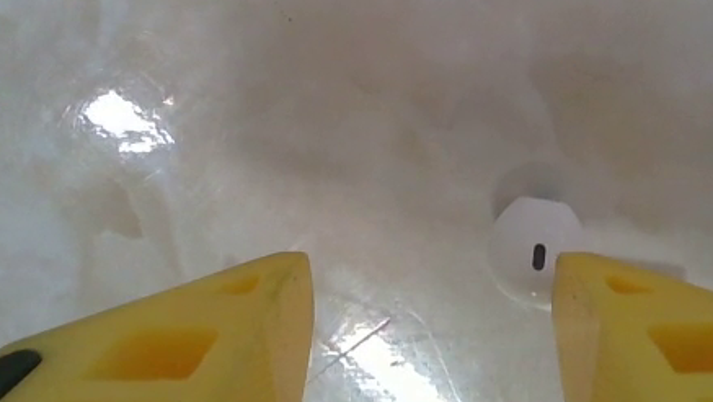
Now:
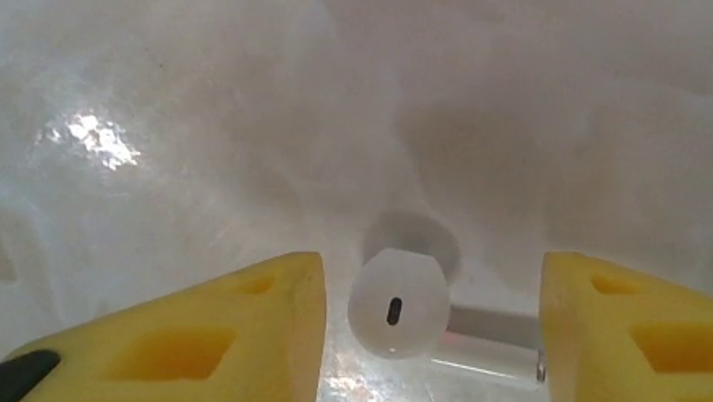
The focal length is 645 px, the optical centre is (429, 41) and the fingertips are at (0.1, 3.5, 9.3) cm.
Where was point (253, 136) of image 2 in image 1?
[383, 89]
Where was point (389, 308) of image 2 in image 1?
[533, 253]
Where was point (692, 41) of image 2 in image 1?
out of view
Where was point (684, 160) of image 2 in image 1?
out of view
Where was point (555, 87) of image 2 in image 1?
[691, 35]
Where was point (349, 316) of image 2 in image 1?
[491, 263]
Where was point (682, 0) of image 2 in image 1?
out of view
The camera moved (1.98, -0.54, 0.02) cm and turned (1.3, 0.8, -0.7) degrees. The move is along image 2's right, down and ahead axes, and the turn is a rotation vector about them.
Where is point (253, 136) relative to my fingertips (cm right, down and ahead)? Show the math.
Match in image 1: (383, 89)
Lens distortion: small
Corrected for the turn = (383, 89) rotated by (-1.3, -0.8, 0.7) degrees = (373, 103)
Parallax in x = 373 - 253 = 120 px
Pixels from centre = 373 - 429 = -56 px
Depth = (focal length * move right - pixels from centre * move ahead) / parallax = (645 * 1.98 - (-56) * 0.02) / 120 = (1277.1 - (-1.12)) / 120 = 1278.22 / 120 = 10.7 cm
Right of the camera = (x - centre x) * depth / focal length = (253 - 429) * 10.7 / 645 = -2.9 cm
Down from the camera = (y - centre y) * depth / focal length = (136 - 41) * 10.7 / 645 = 1.6 cm
Offset = (right, down, depth) - fingertips = (-2.9, 1.6, 10.7) - (0.1, 3.5, 9.3) = (-3.0, -1.9, 1.4) cm
Would closing now pinch that exact spot? no
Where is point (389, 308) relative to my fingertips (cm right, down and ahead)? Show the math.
Match in image 1: (533, 253)
Lens distortion: small
Corrected for the turn = (533, 253) rotated by (-1.3, -0.8, 0.7) degrees = (522, 270)
Parallax in x = 522 - 389 = 133 px
Pixels from centre = 522 - 429 = 93 px
Depth = (focal length * move right - pixels from centre * move ahead) / parallax = (645 * 1.98 - 93 * 0.02) / 133 = (1277.1 - 1.86) / 133 = 1275.24 / 133 = 9.6 cm
Right of the camera = (x - centre x) * depth / focal length = (389 - 429) * 9.6 / 645 = -0.6 cm
Down from the camera = (y - centre y) * depth / focal length = (308 - 41) * 9.6 / 645 = 4.0 cm
Offset = (right, down, depth) - fingertips = (-0.6, 4.0, 9.6) - (0.1, 3.5, 9.3) = (-0.7, 0.5, 0.3) cm
Would closing now pinch that exact spot? yes
